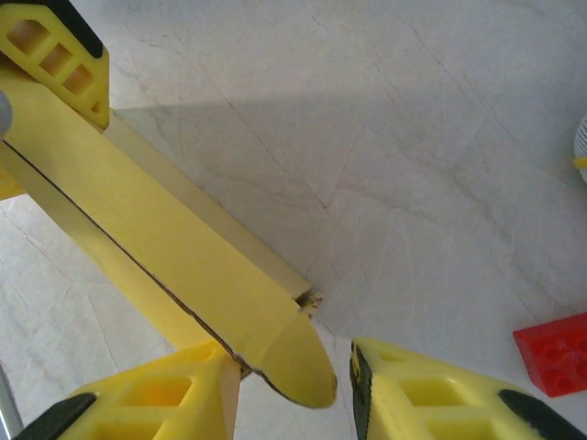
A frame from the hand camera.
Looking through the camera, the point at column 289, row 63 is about 0.243 metres away.
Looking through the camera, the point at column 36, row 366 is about 0.271 metres away.
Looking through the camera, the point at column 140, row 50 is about 0.265 metres away.
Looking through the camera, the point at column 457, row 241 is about 0.218 metres away.
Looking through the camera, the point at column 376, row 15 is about 0.233 metres away.
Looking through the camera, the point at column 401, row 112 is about 0.228 metres away.
